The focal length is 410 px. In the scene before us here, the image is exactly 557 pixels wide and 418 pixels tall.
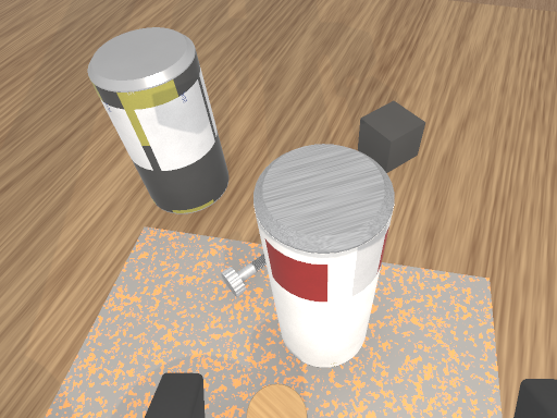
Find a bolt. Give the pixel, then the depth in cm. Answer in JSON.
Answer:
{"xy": [242, 275], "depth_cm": 26.8}

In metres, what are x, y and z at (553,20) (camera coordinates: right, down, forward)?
(0.304, -0.209, 0.448)

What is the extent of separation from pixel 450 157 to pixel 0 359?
35.8cm

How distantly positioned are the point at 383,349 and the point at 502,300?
0.274 feet

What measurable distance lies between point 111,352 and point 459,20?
0.486 meters

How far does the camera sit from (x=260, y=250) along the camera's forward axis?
294 mm

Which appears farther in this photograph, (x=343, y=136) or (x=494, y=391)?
(x=343, y=136)

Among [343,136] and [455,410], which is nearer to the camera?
[455,410]

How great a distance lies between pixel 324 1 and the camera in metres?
0.521

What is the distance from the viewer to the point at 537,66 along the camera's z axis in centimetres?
39.9

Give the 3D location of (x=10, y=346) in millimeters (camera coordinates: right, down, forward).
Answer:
(-176, 90, 265)

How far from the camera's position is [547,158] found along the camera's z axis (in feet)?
1.068

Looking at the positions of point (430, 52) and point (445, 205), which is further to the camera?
point (430, 52)

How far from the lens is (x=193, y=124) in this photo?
26.2 cm

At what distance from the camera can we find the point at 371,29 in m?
0.468

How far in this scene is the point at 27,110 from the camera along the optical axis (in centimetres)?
42.8

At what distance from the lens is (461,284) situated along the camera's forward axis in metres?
0.265

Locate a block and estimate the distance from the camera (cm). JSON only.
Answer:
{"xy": [391, 135], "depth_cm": 30.7}

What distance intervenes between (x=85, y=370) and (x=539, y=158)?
36.6 centimetres

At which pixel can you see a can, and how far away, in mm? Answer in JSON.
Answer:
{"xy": [323, 246], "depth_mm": 137}
